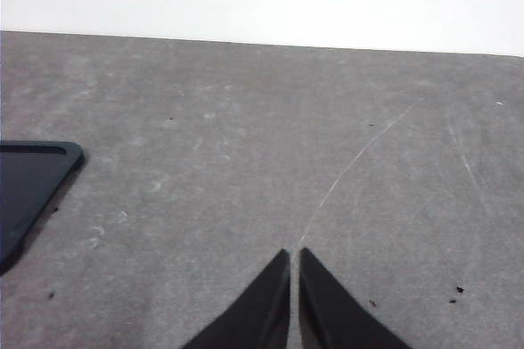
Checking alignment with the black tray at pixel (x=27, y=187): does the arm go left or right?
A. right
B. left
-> B. left
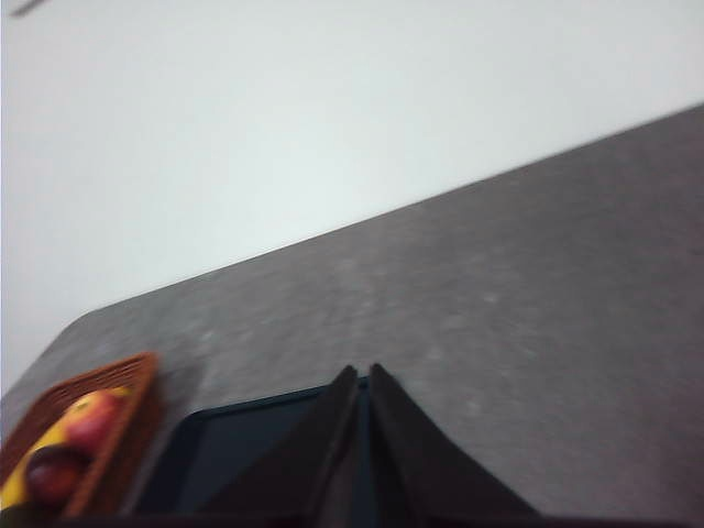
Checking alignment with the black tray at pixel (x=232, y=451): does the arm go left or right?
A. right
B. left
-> B. left
